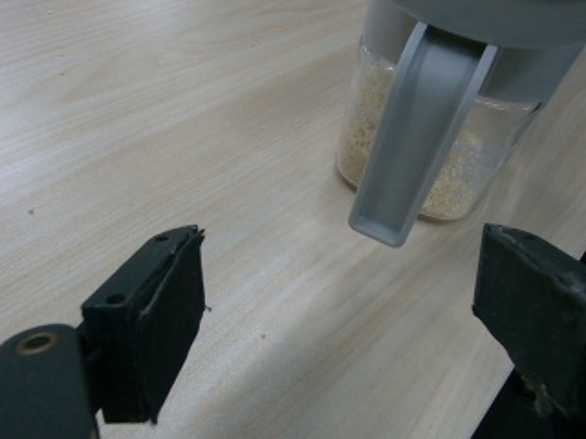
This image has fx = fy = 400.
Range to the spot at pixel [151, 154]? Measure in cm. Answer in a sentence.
Measured from the camera, the spot at pixel [151, 154] is 19.7 cm away.
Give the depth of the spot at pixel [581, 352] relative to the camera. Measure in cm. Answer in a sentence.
Measured from the camera, the spot at pixel [581, 352] is 6.3 cm away.
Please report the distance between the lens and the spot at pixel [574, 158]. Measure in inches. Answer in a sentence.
In this image, the depth of the spot at pixel [574, 158] is roughly 8.8 in.
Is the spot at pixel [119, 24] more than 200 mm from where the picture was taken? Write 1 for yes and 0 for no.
1
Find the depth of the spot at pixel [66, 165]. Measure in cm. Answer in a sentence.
Looking through the camera, the spot at pixel [66, 165] is about 18.8 cm away.
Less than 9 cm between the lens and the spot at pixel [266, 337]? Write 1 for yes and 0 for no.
0
